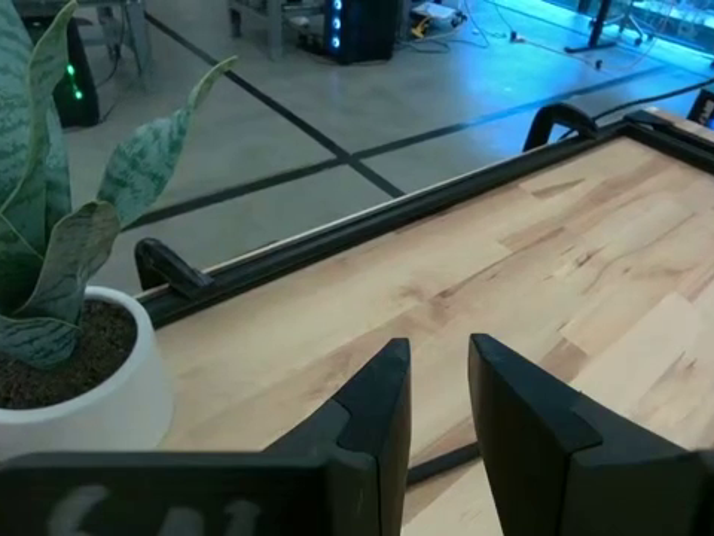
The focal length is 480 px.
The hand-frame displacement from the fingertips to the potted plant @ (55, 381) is 184 mm left, 81 mm down and 114 mm forward.
